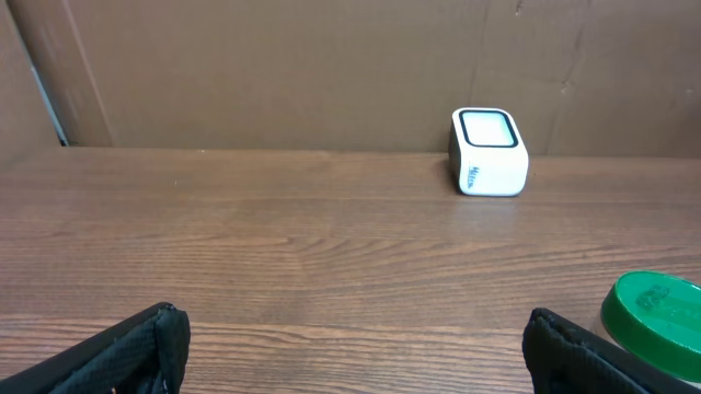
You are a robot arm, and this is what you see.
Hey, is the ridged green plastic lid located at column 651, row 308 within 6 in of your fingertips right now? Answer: no
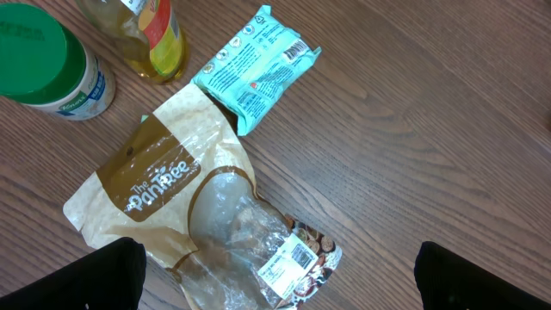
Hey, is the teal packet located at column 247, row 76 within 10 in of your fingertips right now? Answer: yes
